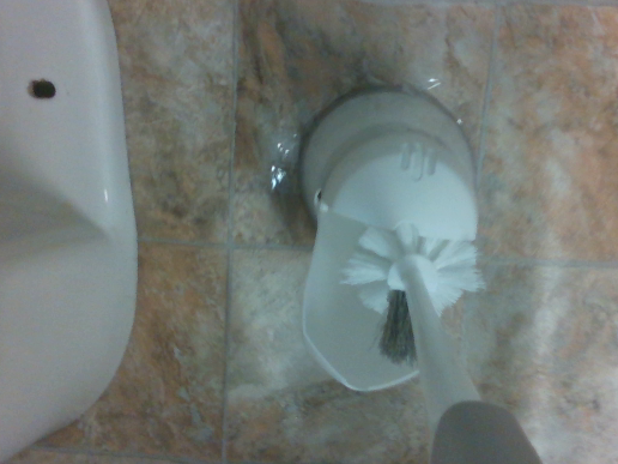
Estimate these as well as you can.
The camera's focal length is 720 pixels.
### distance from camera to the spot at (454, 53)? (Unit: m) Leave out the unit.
0.541

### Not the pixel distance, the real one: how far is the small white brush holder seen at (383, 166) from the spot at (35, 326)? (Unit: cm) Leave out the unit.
26.5

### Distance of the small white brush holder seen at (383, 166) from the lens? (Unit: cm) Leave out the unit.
41.1

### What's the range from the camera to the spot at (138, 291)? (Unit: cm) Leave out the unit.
60.8

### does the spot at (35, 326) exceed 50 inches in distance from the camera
nope

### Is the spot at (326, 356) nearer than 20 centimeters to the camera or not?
nope

